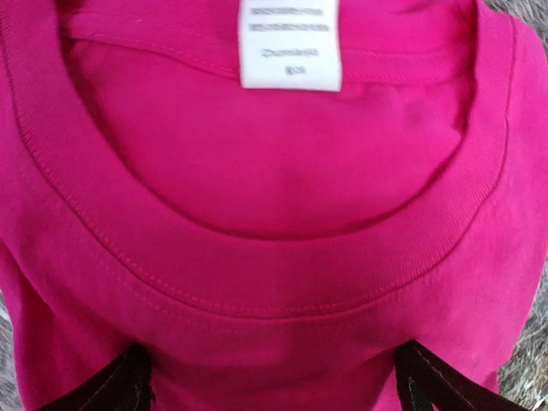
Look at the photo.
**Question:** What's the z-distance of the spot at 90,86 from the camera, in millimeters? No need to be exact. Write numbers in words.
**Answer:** seventy-eight millimetres

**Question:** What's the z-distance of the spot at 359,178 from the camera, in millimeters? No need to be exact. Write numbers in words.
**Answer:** eighty-one millimetres

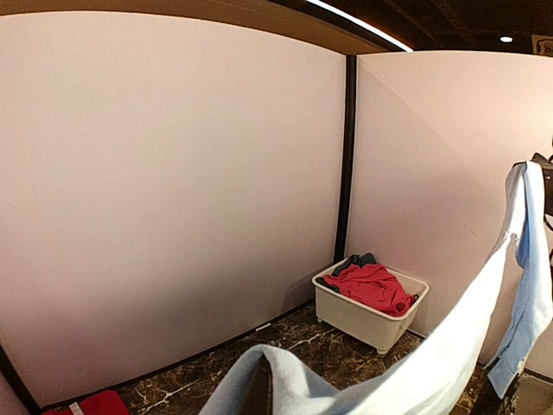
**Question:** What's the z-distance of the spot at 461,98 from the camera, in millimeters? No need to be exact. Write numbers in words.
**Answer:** seven hundred fourteen millimetres

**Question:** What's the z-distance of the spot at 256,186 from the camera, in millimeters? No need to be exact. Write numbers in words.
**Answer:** eight hundred forty-nine millimetres

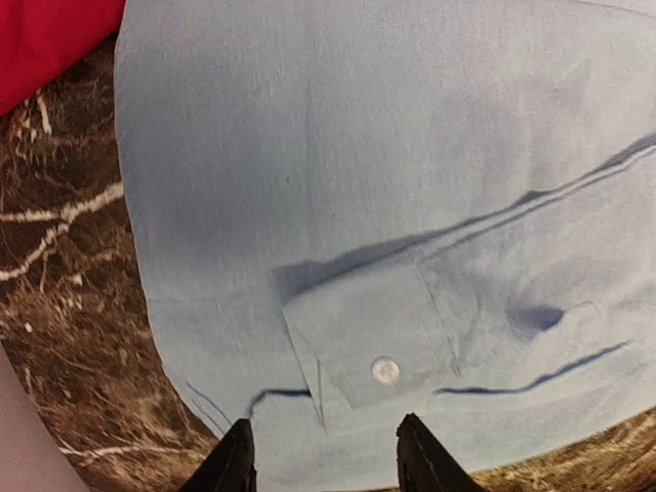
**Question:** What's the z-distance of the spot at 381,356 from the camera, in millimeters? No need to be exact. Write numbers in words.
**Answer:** one hundred fifty-nine millimetres

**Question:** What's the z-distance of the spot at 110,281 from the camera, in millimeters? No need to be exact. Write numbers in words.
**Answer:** one hundred seventy-five millimetres

